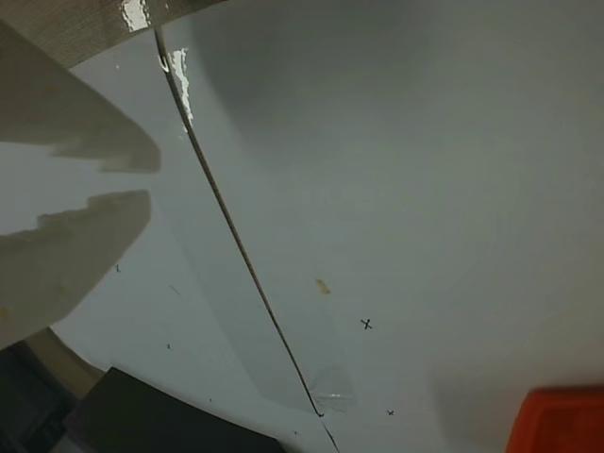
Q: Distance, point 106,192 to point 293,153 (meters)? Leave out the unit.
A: 0.077
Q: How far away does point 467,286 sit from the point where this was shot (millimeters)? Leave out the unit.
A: 80
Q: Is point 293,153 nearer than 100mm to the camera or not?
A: yes
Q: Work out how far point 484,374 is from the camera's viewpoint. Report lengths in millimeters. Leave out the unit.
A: 92
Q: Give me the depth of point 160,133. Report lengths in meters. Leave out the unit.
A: 0.099
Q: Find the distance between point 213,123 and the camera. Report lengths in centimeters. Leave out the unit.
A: 8.9
